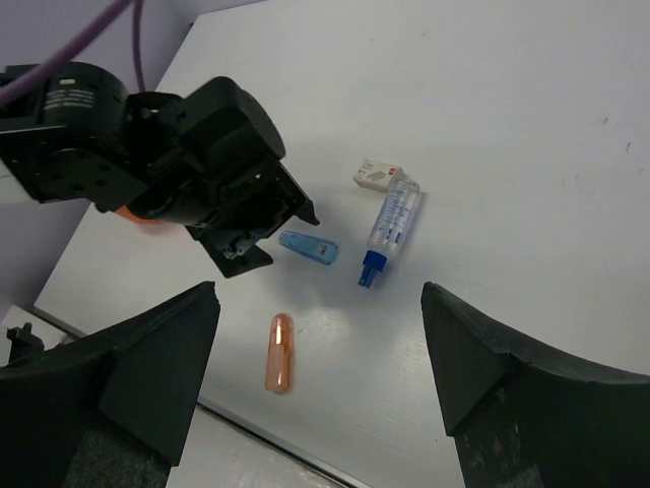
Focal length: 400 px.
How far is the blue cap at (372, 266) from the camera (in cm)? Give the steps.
Physical span ~ 3.9 cm
Opposite edges: (364, 287), (378, 252)
Apparent span = sqrt((378 - 364)**2 + (287 - 252)**2) = 38 px
Depth = focal length * physical span / apparent span = 400 * 3.9 / 38 = 41.1 cm
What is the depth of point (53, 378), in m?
0.06
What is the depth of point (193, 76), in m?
0.79
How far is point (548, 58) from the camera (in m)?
0.45
